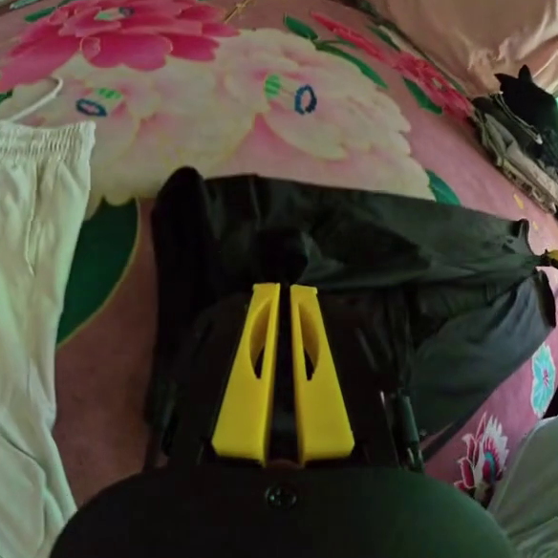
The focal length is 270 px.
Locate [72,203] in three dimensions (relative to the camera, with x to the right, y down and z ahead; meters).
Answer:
(-0.193, -0.071, 0.203)

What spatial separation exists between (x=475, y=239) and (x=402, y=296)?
0.767ft

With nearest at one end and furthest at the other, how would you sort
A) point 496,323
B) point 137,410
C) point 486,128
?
point 137,410 < point 496,323 < point 486,128

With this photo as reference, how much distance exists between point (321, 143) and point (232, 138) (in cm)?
12.5

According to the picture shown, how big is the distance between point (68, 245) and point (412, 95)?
79.7 cm

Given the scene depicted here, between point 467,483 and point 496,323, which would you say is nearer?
point 467,483

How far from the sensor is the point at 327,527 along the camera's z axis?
38mm

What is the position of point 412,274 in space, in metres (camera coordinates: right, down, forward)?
(0.147, -0.006, 0.275)

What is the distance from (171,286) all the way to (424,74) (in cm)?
108.8

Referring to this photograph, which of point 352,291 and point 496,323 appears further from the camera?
point 496,323

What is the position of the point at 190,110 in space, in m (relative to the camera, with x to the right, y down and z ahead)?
(-0.117, -0.221, 0.304)

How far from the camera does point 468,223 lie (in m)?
0.383

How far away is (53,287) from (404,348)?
326 millimetres

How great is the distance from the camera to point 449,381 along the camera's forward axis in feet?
0.850

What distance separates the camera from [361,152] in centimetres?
37.0

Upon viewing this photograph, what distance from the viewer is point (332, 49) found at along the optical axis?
20.69 inches

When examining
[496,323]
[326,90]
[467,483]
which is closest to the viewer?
[467,483]

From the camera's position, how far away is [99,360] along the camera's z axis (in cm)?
17.6

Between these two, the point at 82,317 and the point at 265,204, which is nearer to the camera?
the point at 82,317

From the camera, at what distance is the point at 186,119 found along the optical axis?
29.5 centimetres

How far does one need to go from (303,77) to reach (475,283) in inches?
18.01

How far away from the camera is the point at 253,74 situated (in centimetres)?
37.7

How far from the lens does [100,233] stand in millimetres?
213
